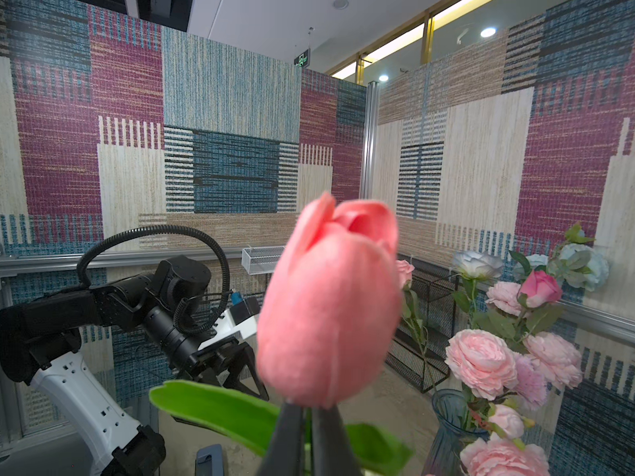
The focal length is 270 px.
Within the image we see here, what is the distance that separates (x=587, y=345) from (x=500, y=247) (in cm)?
23.2

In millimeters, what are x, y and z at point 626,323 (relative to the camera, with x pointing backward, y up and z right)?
(-481, -139, 533)

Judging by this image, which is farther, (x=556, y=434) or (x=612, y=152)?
(x=556, y=434)

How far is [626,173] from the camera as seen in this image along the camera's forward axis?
0.485 m

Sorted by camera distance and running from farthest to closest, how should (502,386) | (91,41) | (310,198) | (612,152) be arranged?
(310,198) → (91,41) → (612,152) → (502,386)

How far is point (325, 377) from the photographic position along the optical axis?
73 millimetres

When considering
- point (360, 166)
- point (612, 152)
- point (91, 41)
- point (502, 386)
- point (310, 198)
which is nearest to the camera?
point (502, 386)

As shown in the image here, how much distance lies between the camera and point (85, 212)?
625 mm

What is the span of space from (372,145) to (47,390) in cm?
103.7

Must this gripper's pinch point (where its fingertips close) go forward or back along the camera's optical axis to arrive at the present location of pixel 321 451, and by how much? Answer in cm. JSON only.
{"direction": "back", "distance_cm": 3.3}

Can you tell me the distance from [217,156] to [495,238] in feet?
2.500

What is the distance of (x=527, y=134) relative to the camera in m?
0.599

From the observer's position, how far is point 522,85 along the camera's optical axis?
23.51 inches

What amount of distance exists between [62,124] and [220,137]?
34.5 centimetres

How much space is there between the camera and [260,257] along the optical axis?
83.6 cm

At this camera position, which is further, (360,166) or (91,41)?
(360,166)

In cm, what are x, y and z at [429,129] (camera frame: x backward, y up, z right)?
(-79.8, 29.7, 32.9)

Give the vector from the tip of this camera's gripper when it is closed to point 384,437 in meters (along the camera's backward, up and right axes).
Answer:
(-0.012, -0.024, 0.029)

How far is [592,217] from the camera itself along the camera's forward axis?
0.526 meters

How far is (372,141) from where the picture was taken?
3.285 feet

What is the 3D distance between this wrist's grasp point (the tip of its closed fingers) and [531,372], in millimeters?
445

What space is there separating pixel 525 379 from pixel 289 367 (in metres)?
0.451

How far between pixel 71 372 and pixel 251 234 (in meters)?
0.508

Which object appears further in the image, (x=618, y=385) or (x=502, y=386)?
(x=618, y=385)

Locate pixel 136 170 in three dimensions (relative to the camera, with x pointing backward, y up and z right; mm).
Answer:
(-662, 159, -460)

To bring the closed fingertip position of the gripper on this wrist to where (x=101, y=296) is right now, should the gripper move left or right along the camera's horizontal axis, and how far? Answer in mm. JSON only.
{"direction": "left", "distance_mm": 342}

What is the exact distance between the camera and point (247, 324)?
0.373 metres
